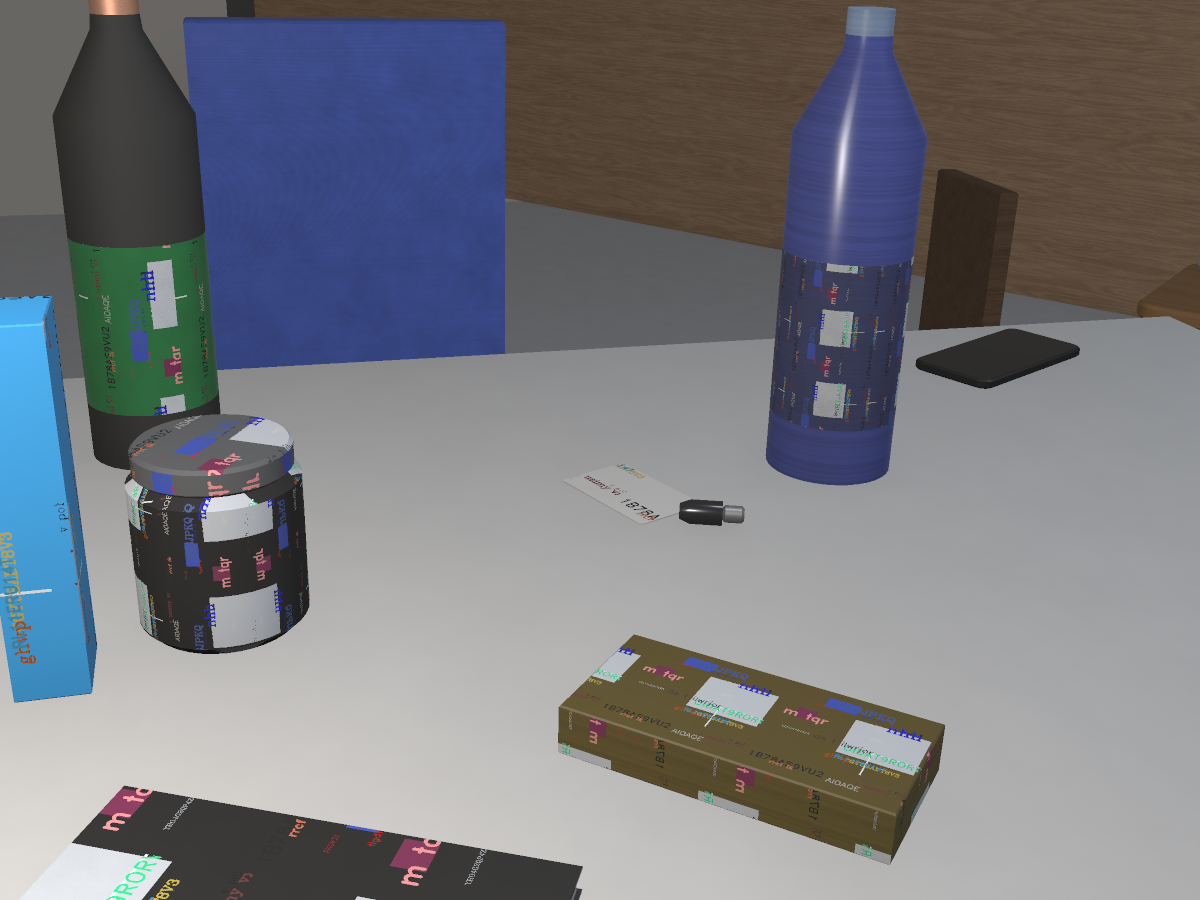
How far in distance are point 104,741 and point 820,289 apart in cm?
51.5

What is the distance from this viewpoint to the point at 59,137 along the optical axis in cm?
85.4

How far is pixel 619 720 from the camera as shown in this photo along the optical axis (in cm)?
61.4

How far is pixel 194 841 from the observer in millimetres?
549

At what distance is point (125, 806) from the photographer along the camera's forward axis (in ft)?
1.867

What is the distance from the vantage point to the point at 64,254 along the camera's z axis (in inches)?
173.22

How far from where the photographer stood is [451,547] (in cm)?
83.0

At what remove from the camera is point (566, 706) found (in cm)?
62.4

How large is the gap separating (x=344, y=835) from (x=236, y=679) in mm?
158

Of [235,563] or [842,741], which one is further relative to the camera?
[235,563]

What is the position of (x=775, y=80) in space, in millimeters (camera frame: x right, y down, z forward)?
(591, -1243, 4556)

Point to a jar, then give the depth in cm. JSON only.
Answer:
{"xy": [217, 532], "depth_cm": 67.5}

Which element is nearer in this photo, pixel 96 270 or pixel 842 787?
pixel 842 787

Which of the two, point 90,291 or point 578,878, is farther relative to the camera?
point 90,291

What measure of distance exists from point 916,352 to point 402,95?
4.062 feet

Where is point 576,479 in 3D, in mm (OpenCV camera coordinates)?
(-16, 20, 930)

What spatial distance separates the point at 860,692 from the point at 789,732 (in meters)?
0.094

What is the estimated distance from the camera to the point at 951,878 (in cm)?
56.0
